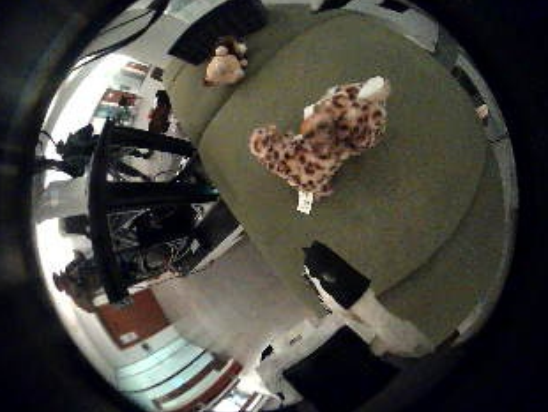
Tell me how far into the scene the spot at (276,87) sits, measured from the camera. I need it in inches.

Approx. 8.5 inches

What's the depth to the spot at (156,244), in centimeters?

Approx. 37.7 centimeters

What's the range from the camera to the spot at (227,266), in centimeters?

Approx. 97.5 centimeters

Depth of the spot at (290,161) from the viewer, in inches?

Approx. 5.4 inches

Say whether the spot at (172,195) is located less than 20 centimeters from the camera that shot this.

No

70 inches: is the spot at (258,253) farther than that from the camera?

No

